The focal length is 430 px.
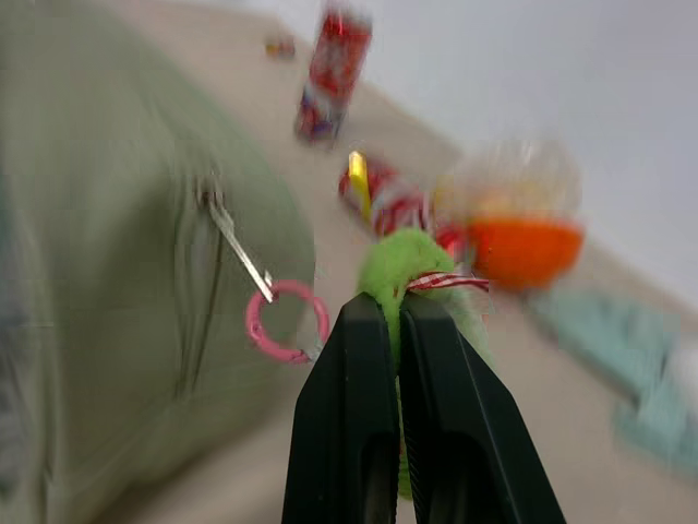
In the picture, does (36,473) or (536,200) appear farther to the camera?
(536,200)

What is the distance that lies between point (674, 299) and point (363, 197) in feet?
1.372

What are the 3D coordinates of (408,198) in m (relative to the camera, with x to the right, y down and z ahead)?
(0.059, -0.058, 0.387)

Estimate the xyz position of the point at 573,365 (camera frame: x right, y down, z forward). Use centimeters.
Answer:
(20.4, 9.1, 38.0)

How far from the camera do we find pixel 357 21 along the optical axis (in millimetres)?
436

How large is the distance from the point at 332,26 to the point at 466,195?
0.220 meters

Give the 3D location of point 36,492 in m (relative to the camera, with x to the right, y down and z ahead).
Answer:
(-0.103, 0.077, 0.142)

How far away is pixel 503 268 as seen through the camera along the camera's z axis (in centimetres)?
38.5

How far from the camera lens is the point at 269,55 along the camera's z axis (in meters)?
0.714

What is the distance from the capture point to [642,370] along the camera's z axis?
0.347 m

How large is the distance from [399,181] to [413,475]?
13.76 inches

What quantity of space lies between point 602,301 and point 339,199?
1.000 feet

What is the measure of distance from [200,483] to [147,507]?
0.024 m

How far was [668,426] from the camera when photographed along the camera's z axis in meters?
0.346

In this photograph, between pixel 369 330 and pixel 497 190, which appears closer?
pixel 369 330

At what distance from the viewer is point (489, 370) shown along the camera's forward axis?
7.2 centimetres

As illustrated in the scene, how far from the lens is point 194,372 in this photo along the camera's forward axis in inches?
6.15

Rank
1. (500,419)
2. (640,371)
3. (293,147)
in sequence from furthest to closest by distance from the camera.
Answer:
1. (293,147)
2. (640,371)
3. (500,419)

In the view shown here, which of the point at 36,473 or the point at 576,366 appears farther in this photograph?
the point at 576,366

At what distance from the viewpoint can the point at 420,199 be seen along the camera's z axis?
38.9 centimetres

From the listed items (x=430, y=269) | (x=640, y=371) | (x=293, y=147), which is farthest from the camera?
(x=293, y=147)

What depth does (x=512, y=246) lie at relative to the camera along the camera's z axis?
14.71 inches

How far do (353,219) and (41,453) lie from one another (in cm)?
32.9
